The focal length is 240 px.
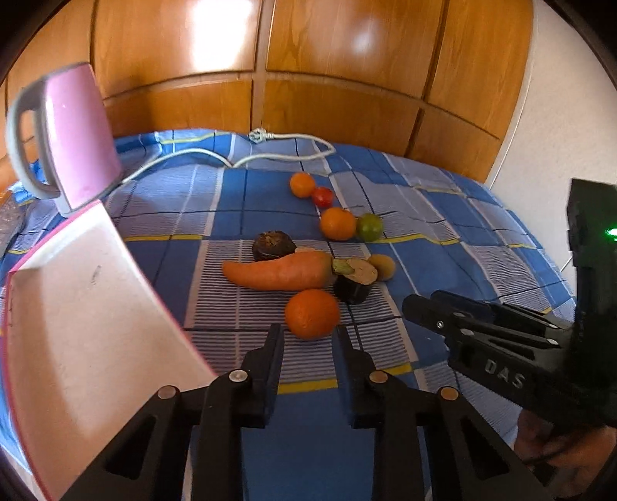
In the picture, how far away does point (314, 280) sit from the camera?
0.546 feet

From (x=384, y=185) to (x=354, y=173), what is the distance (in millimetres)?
63

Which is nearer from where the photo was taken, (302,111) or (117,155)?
(117,155)

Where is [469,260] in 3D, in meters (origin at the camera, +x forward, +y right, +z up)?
(0.272, 0.225, 0.012)

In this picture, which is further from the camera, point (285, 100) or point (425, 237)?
point (285, 100)

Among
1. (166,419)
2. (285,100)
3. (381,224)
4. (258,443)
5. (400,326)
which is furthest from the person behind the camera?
(285,100)

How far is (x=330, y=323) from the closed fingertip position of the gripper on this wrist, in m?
0.03

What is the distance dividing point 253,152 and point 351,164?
18.2cm

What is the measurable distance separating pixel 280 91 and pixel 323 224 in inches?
13.36

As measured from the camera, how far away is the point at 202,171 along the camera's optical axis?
0.972 ft

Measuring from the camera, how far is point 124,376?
12.0 cm

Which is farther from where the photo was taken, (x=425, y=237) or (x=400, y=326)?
(x=425, y=237)

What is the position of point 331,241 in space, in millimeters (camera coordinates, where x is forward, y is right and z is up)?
(260, 27, 30)

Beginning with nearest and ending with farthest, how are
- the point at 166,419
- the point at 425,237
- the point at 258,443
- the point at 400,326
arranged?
the point at 166,419, the point at 258,443, the point at 400,326, the point at 425,237

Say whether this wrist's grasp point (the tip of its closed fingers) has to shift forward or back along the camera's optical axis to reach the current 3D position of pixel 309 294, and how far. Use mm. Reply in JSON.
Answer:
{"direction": "forward", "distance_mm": 32}

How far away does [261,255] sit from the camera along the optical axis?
0.21 m

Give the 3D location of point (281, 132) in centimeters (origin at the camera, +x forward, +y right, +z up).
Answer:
(44.5, -5.3, 29.0)

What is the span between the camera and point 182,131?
37.8 centimetres

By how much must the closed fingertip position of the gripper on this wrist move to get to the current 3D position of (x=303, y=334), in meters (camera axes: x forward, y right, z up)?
(0.026, -0.002, -0.010)

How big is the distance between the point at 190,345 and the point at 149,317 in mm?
51

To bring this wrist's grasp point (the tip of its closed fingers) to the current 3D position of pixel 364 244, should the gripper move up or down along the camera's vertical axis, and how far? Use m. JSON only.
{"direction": "up", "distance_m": 0.063}

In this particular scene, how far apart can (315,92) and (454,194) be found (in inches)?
14.36

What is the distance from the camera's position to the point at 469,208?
39.4 centimetres

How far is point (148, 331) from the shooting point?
14.8 centimetres

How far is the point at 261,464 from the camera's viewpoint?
0.345 ft

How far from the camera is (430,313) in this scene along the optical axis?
132 millimetres

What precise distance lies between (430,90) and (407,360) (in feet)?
1.94
